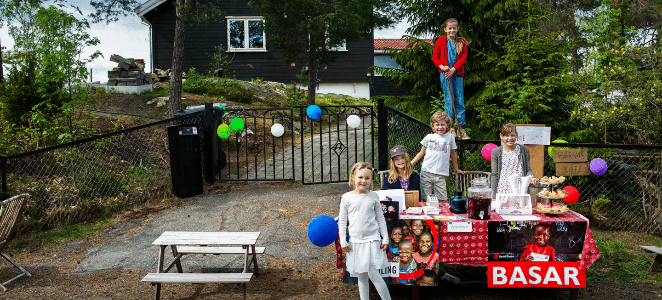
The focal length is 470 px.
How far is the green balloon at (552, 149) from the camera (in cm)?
655.1
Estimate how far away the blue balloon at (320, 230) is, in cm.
363.1
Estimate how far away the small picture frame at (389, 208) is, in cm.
382.0
